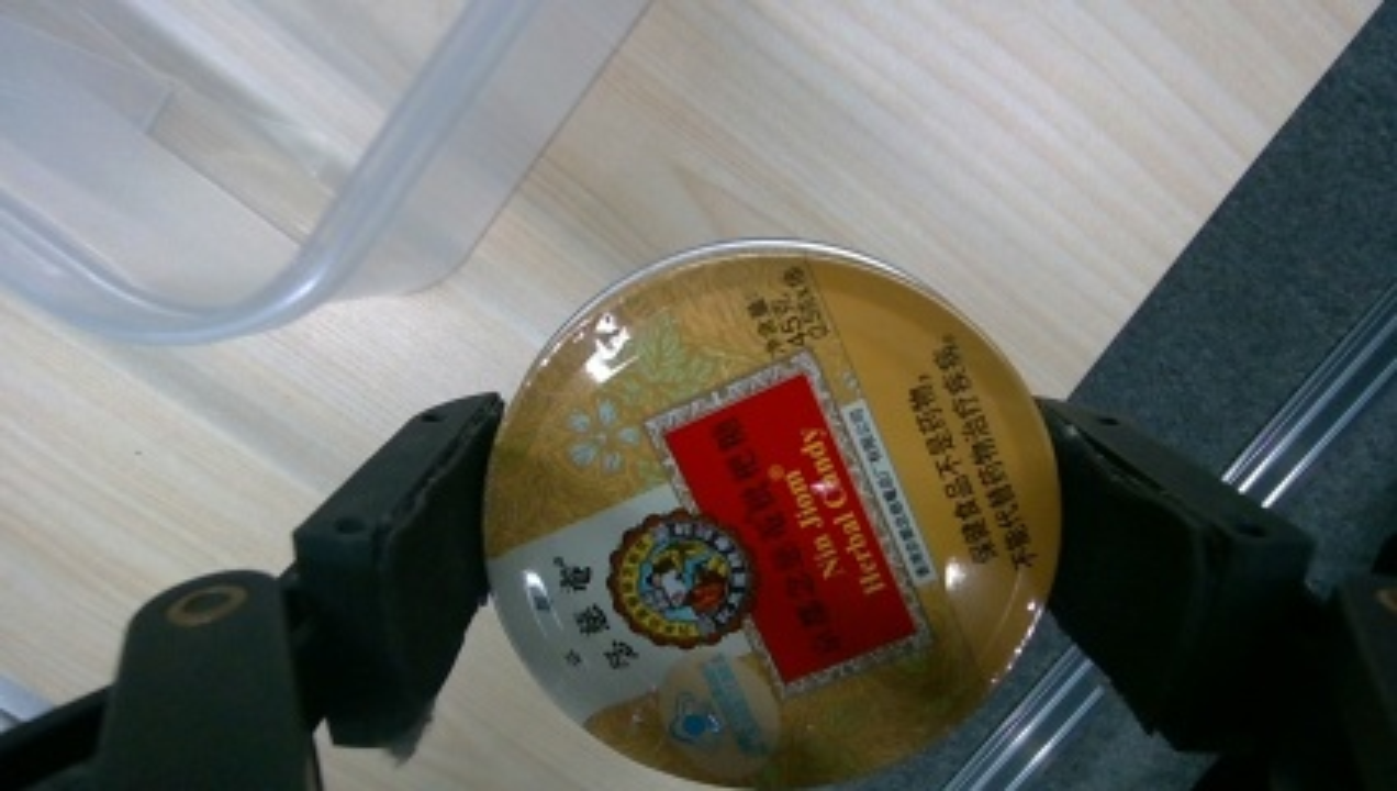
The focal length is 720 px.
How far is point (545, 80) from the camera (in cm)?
21.2
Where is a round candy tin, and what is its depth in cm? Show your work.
Pixel: (772, 486)
Edge pixels: (485, 512), (1055, 512)
Size in pixels = 1055 − 485 = 570 px
Physical size ≈ 6.0 cm
Depth = focal length × physical size / size in pixels = 720 × 6.0 / 570 = 7.6 cm
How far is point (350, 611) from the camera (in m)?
0.06
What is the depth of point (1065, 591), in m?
0.08
